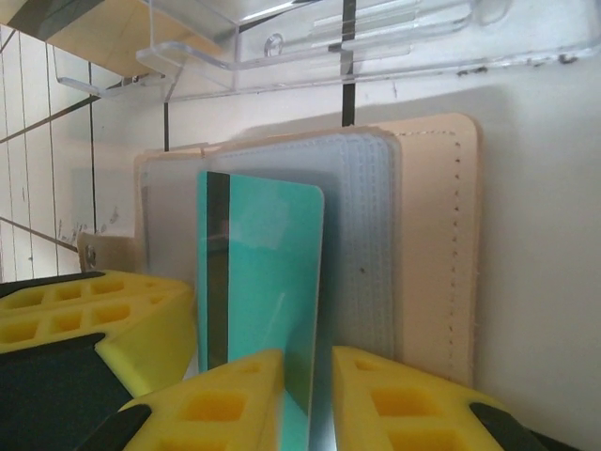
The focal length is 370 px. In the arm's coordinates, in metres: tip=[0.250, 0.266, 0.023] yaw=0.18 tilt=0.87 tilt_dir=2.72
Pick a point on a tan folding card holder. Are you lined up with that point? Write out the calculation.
Tan folding card holder: pixel (433, 235)
Going straight down, the gripper lands at: (308, 366)
Error right in the image ~ 0.029 m
Error up in the image ~ 0.033 m
Image right, in the arm's axes = (cos(yaw), sin(yaw)) = (cos(0.18), sin(0.18)) = (0.984, 0.179)
Image up, in the arm's axes = (-sin(yaw), cos(yaw)) = (-0.179, 0.984)
Move = error right * image right + error up * image up = 0.029 * (0.984, 0.179) + 0.033 * (-0.179, 0.984) = (0.023, 0.038) m
Goal = tip + move = (0.250, 0.266) + (0.023, 0.038) = (0.273, 0.304) m
Length of the move = sqrt(0.023**2 + 0.038**2) = 0.044 m
Lined up (within 0.02 m)? 0.044 >= 0.02, so no
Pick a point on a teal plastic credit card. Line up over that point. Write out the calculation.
Teal plastic credit card: pixel (269, 272)
Going straight down, the gripper lands at: (308, 366)
Error right in the image ~ -0.011 m
Error up in the image ~ 0.023 m
Image right, in the arm's axes = (cos(yaw), sin(yaw)) = (cos(0.18), sin(0.18)) = (0.984, 0.179)
Image up, in the arm's axes = (-sin(yaw), cos(yaw)) = (-0.179, 0.984)
Move = error right * image right + error up * image up = -0.011 * (0.984, 0.179) + 0.023 * (-0.179, 0.984) = (-0.015, 0.021) m
Goal = tip + move = (0.250, 0.266) + (-0.015, 0.021) = (0.235, 0.287) m
Length of the move = sqrt((-0.015)**2 + 0.021**2) = 0.026 m
Already lined up (within 0.02 m)? 0.026 >= 0.02, so no
